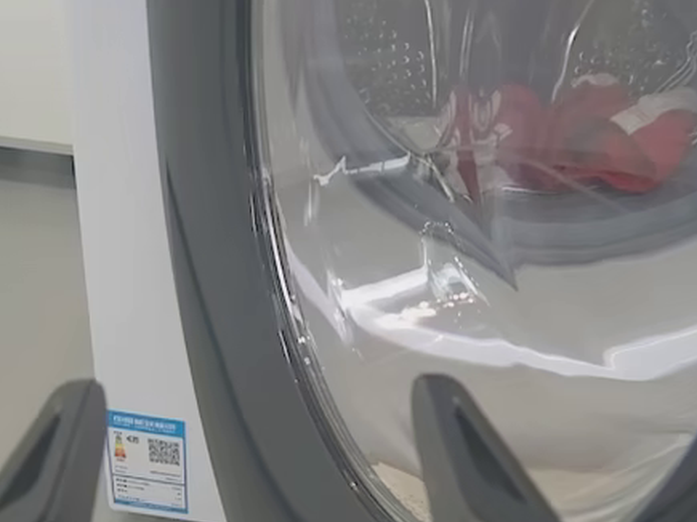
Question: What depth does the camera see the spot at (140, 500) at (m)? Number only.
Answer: 0.594

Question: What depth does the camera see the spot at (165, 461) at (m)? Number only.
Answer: 0.572

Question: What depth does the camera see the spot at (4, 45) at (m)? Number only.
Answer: 0.991

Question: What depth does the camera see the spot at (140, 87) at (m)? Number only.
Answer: 0.424

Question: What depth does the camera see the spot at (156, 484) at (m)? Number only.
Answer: 0.584

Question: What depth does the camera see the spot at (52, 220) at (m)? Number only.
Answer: 1.047

